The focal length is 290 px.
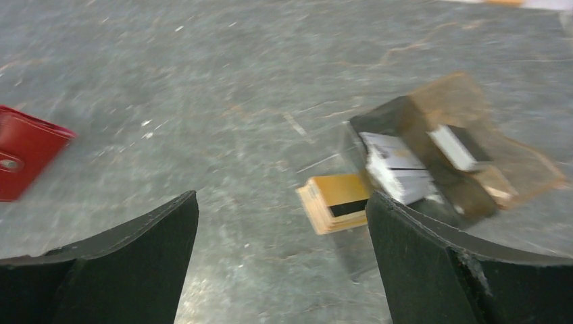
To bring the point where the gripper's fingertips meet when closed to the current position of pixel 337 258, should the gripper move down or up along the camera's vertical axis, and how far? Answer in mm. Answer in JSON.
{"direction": "down", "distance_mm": 91}

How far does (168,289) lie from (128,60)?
504mm

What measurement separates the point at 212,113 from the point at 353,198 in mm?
242

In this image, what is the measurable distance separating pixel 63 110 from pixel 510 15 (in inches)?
29.24

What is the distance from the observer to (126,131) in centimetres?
43.3

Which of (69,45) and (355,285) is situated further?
(69,45)

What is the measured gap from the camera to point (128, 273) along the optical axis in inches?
3.24

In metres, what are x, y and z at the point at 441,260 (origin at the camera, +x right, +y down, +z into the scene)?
(0.042, 0.026, 0.078)

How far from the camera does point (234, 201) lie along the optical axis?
37.1cm

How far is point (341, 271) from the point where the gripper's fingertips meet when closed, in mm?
214

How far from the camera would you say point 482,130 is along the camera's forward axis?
0.387 m

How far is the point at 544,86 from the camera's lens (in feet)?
1.352

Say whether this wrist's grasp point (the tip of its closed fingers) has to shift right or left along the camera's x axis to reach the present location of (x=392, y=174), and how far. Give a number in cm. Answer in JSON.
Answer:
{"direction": "right", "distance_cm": 11.3}

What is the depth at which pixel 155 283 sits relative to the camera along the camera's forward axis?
99mm

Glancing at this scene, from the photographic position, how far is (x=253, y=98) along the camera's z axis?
44.2cm

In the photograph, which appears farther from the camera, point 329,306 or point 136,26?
point 136,26

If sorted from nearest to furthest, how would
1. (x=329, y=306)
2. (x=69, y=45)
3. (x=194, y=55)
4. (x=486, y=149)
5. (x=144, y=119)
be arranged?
(x=329, y=306) < (x=486, y=149) < (x=144, y=119) < (x=194, y=55) < (x=69, y=45)

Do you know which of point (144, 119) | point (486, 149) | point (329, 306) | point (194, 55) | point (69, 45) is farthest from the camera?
point (69, 45)

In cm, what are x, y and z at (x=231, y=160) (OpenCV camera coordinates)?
(-7.3, -0.4, 39.8)

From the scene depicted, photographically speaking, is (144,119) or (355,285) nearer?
(355,285)

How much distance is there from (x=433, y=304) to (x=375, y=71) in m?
0.418

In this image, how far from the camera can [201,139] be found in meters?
0.416

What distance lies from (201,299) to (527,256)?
1.062 ft

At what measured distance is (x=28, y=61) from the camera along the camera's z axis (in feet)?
1.698

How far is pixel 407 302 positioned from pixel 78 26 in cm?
70.0

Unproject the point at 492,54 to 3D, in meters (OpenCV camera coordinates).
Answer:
(0.319, -0.168, 0.445)

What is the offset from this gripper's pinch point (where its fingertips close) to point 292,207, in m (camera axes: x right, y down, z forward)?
(0.011, 0.038, 0.213)
